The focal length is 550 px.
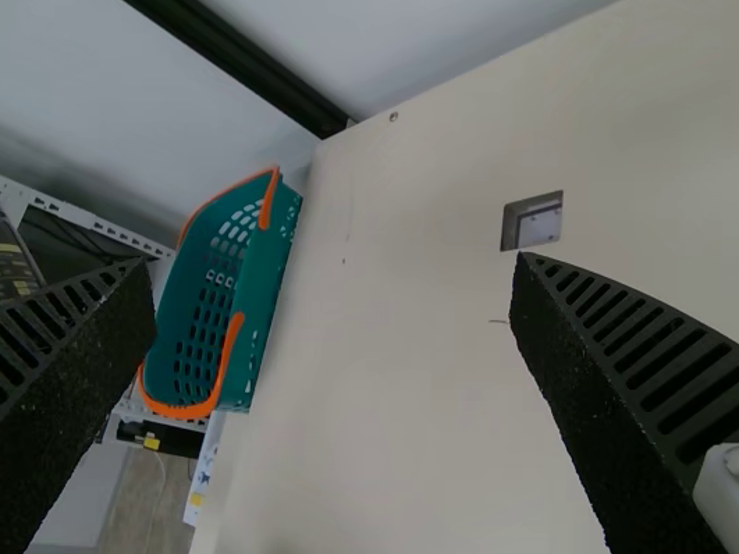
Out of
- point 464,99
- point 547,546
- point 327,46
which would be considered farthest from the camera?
point 327,46

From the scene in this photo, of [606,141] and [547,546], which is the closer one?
[547,546]

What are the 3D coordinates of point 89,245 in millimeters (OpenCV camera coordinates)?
(-667, -75, 1293)

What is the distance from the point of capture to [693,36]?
450 mm

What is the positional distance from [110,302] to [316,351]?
0.570 meters

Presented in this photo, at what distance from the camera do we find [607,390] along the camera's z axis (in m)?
0.073

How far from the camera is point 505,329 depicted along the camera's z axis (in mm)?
482

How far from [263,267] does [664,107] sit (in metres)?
0.508

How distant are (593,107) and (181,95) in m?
0.658

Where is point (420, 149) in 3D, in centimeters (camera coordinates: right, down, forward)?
(6.2, -15.3, 65.9)

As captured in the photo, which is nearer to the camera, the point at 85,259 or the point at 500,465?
the point at 500,465

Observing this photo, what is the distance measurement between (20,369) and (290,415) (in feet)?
1.961

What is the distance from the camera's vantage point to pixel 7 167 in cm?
129.3

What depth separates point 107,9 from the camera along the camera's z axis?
731mm

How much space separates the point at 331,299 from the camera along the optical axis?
678 mm

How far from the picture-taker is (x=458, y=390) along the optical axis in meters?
0.494

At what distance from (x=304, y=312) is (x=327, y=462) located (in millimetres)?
203

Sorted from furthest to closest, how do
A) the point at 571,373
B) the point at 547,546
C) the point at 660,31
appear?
the point at 660,31 → the point at 547,546 → the point at 571,373

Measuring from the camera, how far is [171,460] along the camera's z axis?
2.417m

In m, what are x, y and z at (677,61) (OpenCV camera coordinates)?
(0.257, -0.179, 0.453)

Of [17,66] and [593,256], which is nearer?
[593,256]

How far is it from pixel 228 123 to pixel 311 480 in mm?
622

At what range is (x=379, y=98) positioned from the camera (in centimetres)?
79.6
